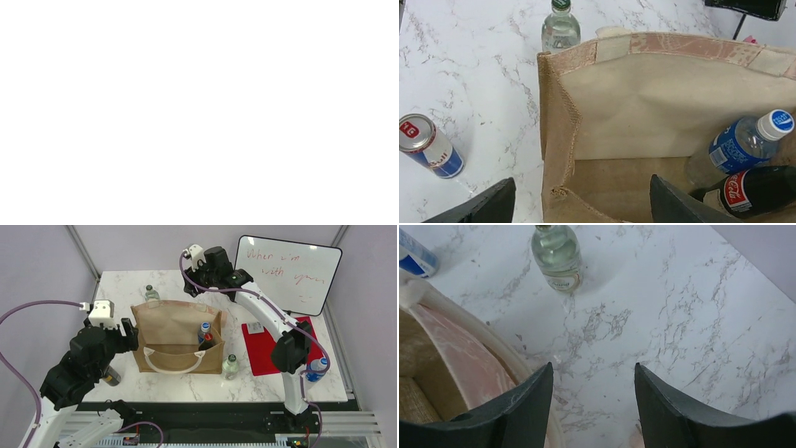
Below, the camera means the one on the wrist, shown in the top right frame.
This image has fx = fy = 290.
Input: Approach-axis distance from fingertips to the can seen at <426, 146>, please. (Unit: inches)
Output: roughly 6.0 in
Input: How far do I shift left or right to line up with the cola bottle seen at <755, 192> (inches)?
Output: 7.9 in right
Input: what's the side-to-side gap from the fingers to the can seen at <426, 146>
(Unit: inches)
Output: 7.7 in left
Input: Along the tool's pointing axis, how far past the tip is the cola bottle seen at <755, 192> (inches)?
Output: roughly 3.7 in
